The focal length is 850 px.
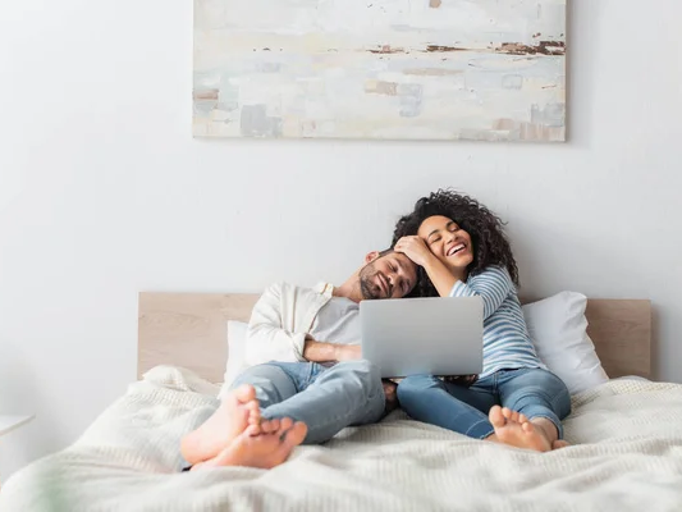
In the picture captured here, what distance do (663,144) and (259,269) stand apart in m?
1.24

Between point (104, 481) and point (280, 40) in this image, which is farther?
point (280, 40)

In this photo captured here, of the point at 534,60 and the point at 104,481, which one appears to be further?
the point at 534,60

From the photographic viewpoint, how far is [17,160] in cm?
248

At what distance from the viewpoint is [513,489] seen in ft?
3.81

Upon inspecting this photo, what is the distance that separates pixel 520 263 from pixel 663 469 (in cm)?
127

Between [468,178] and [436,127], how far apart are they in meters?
0.18

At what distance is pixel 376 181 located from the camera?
2.48 metres

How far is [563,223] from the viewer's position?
2497mm

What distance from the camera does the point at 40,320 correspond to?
2475 mm

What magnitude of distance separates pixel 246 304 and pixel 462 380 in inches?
28.7

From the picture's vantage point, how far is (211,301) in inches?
95.8

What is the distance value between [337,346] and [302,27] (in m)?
0.97

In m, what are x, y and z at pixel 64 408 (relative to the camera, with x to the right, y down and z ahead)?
(-0.81, 0.45, 2.48)

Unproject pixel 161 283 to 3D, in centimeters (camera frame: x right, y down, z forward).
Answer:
(-52, 8, 248)

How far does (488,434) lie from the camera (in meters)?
1.54

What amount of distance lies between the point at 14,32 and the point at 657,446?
206 centimetres

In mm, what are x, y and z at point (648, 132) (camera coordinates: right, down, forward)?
(905, -364, 2491)

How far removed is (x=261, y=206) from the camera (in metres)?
2.48

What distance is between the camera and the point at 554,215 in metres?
2.49
